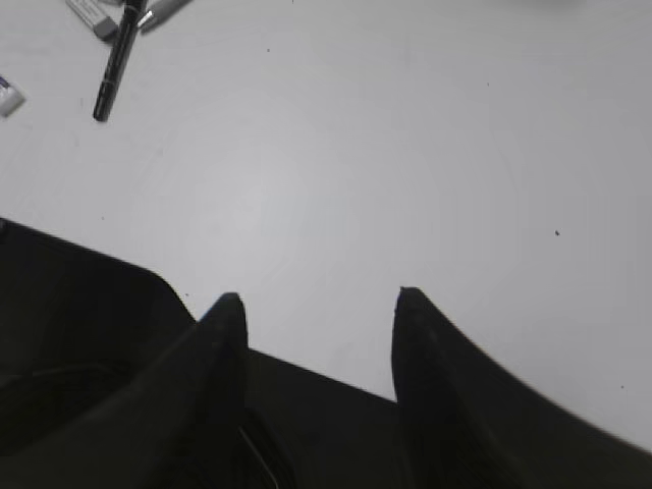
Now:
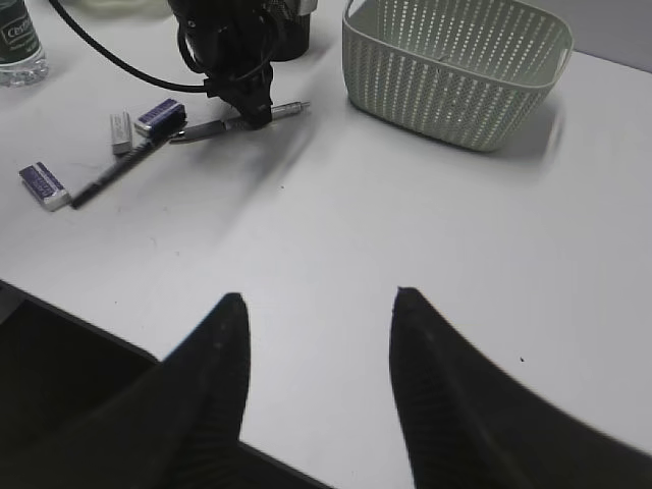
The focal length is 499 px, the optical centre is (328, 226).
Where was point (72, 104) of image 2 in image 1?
out of view
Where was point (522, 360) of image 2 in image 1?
[558, 234]
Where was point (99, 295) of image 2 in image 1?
[83, 213]
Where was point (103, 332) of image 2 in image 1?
[97, 253]
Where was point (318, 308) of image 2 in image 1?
[326, 202]
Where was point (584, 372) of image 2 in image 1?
[622, 242]
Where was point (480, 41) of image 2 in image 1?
out of view
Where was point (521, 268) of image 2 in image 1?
[554, 128]
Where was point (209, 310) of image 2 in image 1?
[206, 217]
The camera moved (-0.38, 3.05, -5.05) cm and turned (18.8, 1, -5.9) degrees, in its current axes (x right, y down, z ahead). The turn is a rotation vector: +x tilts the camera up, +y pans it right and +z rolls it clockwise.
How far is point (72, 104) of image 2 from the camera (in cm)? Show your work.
In image 1: out of view, so can't triangulate
Estimated depth ≈ 49.0 cm
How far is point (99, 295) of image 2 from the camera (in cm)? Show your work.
In image 1: (83, 213)
Lens distortion: small
With the camera's turn undone = (83, 213) rotated by (-18.8, -1, 5.9) degrees = (56, 354)
Disparity in y = 354 - 295 = 59 px
Pixels from centre = 354 - 226 = 128 px
Depth = (focal length · move down - pixels from centre · move ahead) / disparity = (499 · 3.05 - 128 · (-5.05)) / 59 = (1521.95 - (-646.4)) / 59 = 2168.35 / 59 = 36.8 cm
